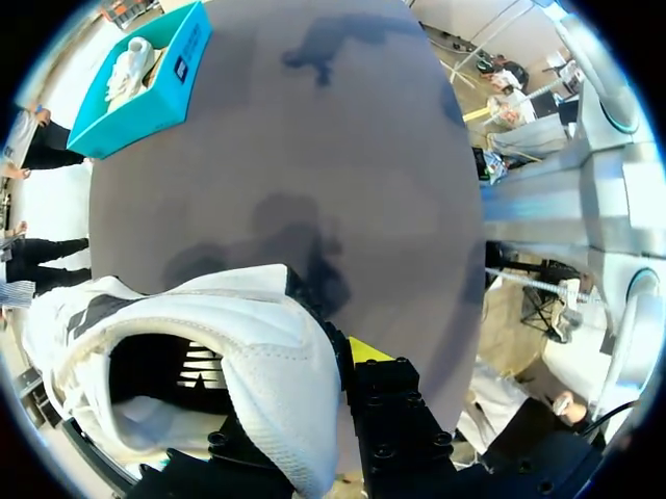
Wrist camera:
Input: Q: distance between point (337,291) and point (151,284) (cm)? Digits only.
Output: 38.0
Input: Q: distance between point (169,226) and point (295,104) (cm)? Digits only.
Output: 33.7
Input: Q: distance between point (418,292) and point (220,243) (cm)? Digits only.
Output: 38.6
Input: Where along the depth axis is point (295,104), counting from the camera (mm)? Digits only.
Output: 351
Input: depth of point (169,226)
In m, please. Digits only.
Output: 0.334
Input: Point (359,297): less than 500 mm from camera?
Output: yes
